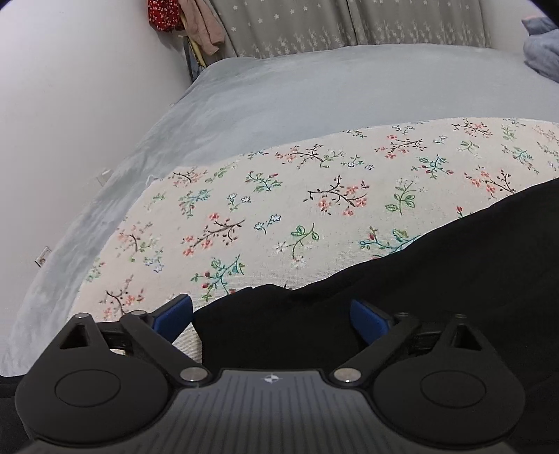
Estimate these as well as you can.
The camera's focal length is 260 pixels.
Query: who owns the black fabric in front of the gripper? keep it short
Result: can't tell from a photo
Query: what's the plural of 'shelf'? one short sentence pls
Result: The plural of 'shelf' is 'shelves'.
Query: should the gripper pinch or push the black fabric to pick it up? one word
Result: Pinch
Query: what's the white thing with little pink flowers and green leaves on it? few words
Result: a floral-print cloth
Query: Going by depth from the camera, is the grey-blue bed sheet near <314, 91> the nearer one relative to the floral cloth near <279, 209>? Return a boolean.
Result: False
